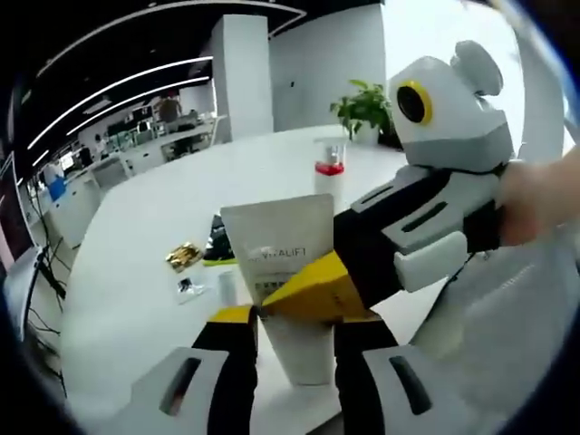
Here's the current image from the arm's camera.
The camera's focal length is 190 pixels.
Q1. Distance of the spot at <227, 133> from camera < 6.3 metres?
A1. yes

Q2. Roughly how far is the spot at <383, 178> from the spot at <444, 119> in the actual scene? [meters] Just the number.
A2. 0.535

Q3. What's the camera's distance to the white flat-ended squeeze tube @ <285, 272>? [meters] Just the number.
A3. 0.094

